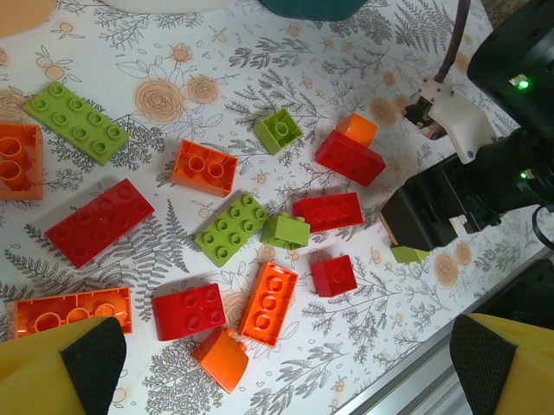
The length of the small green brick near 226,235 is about six centimetres.
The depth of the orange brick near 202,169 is twenty-seven centimetres.
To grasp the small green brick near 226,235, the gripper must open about three centimetres.
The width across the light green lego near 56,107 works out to three centimetres.
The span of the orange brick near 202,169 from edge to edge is five centimetres.
